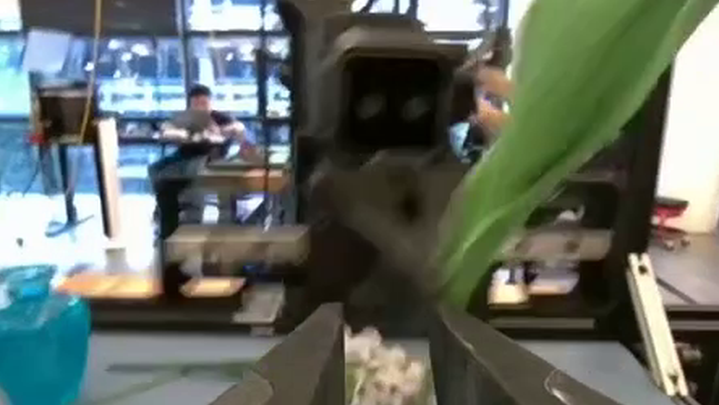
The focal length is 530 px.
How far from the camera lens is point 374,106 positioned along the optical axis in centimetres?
21.5

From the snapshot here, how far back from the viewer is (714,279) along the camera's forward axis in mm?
3197

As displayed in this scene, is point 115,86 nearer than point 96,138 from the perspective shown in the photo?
No

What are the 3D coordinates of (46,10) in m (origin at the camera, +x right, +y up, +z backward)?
(-2.450, 1.496, -4.070)

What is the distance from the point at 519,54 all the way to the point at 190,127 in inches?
154.87

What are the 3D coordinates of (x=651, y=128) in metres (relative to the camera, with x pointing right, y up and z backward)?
(0.304, 0.076, -0.562)

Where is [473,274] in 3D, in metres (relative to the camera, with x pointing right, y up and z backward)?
(0.026, -0.016, -0.119)

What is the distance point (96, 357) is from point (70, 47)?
13.788 ft

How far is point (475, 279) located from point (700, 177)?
462.1 centimetres

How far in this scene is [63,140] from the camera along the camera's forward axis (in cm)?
371.5

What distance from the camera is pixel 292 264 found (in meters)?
0.196

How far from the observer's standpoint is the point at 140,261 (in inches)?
133.41

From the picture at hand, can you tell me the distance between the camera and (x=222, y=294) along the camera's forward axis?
2.251 ft

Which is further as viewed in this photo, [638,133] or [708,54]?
[708,54]

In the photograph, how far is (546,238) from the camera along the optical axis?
0.689ft

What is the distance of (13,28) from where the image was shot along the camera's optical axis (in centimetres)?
408.9

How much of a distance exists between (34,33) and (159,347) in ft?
14.280

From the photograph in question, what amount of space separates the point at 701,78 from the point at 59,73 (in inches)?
189.51

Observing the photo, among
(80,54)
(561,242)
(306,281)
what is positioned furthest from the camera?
(80,54)

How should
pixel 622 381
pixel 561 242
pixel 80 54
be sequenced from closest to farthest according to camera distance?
pixel 561 242
pixel 622 381
pixel 80 54

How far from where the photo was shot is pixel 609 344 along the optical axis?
59.7cm

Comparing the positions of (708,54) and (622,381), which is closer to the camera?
(622,381)

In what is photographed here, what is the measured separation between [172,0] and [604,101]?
4.579m
